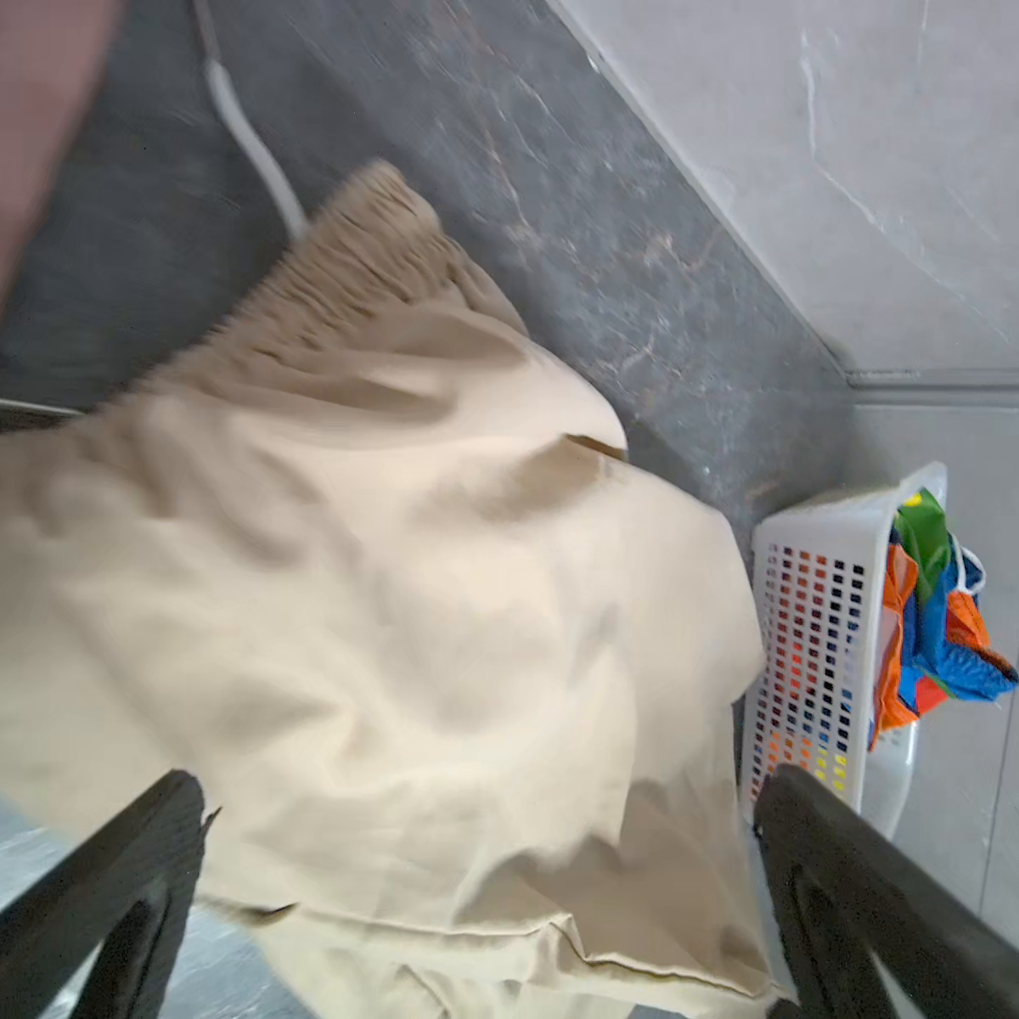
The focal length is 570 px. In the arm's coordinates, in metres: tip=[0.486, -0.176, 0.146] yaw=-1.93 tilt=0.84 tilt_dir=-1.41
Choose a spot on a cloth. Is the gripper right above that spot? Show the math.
Cloth: pixel (340, 578)
Where the gripper would land: (245, 658)
Gap right in the image: about 0.029 m
Gap up in the image: about 0.017 m
Image right, in the arm's axes = (cos(yaw), sin(yaw)) = (cos(-1.93), sin(-1.93)) = (-0.352, -0.936)
Image up, in the arm's axes = (-sin(yaw), cos(yaw)) = (0.936, -0.352)
Move = gap right * image right + gap up * image up = 0.029 * (-0.352, -0.936) + 0.017 * (0.936, -0.352) = (0.006, -0.033) m
Goal = tip + move = (0.486, -0.176) + (0.006, -0.033) = (0.492, -0.209) m
Distance to move = sqrt(0.006^2 + (-0.033)^2) = 0.034 m
Lined up (within 0.02 m)? 0.034 >= 0.02, so no
